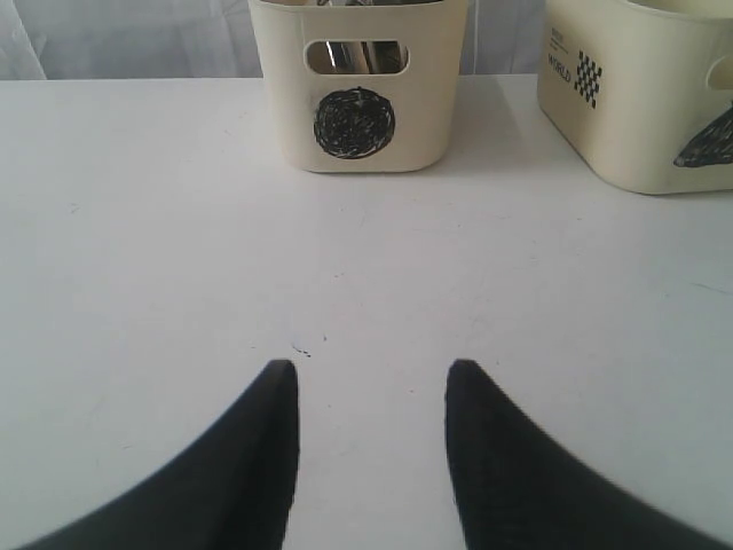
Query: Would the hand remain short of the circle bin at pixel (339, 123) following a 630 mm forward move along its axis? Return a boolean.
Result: false
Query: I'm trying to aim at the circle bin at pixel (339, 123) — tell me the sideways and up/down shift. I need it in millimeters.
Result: About 23 mm to the left and 7 mm up.
